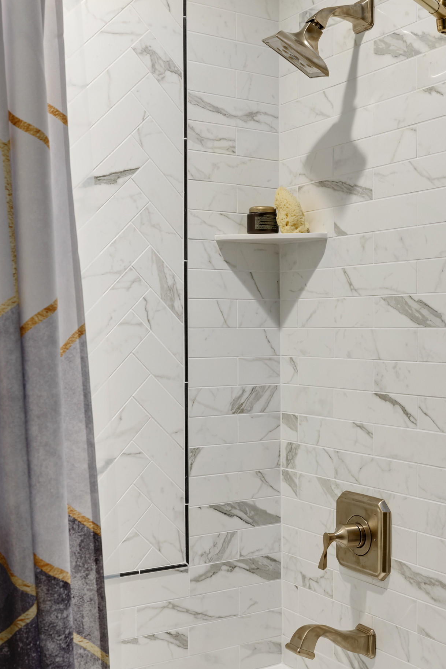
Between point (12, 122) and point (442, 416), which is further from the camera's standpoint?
point (442, 416)

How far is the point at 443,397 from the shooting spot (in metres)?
1.56

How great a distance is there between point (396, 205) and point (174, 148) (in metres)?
0.64

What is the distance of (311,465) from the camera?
1.98 metres

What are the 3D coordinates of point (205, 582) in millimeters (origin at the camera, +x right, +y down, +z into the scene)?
(-48, 708, 1954)

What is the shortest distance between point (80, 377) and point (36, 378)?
8 centimetres

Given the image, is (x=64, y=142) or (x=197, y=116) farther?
(x=197, y=116)

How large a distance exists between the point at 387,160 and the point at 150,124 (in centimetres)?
65

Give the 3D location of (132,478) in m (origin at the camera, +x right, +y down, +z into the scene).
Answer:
(-0.24, 0.39, 1.84)

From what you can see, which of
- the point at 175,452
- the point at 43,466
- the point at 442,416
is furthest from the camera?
the point at 175,452

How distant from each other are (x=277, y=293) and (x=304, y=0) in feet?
2.84

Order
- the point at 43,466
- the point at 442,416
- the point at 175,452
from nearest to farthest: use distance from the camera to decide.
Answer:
the point at 43,466
the point at 442,416
the point at 175,452

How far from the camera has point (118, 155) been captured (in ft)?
6.01

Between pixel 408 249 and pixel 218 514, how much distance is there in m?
0.92

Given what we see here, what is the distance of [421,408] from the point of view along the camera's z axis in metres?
1.61

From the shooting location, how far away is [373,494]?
5.76ft

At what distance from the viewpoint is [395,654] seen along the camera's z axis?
166 cm

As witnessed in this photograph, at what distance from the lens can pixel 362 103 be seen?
1799mm

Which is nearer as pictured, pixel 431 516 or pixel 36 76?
pixel 36 76

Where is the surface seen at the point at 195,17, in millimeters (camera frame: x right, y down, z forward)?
(-78, -902, 1945)

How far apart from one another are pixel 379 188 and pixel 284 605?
127 centimetres

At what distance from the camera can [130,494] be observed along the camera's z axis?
1834mm

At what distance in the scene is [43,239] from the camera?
830mm
